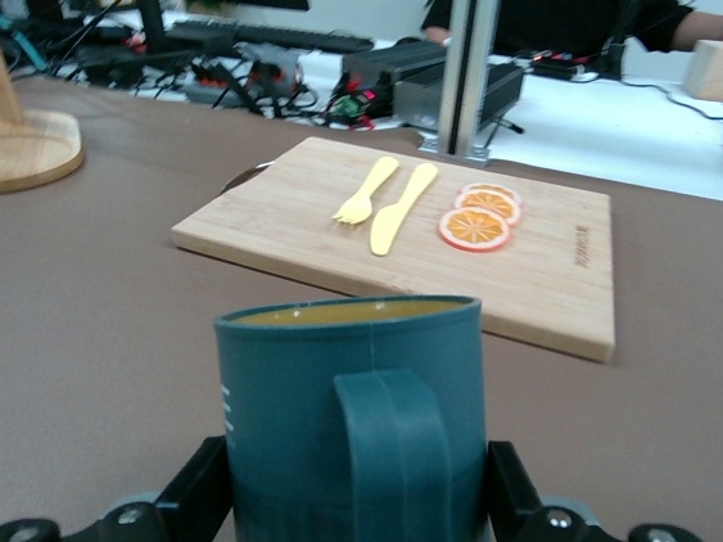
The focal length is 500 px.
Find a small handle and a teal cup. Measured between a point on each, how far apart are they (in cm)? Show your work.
Small handle: pixel (400, 447), depth ≈ 10.5 cm
Teal cup: pixel (353, 396), depth ≈ 10.9 cm
Difference in the image plane ≈ 1.4 cm
Depth difference = 10.9 − 10.5 = 0.4 cm
Distance = √(difference in the image plane² + depth difference²) = √(1.4² + 0.4²) = 1.5 cm
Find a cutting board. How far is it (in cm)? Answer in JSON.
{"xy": [545, 287], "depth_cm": 35.1}
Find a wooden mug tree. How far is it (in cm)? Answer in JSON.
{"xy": [28, 149], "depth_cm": 50.3}
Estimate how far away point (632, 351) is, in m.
0.326
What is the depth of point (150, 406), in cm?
26.4
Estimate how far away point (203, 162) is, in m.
0.529
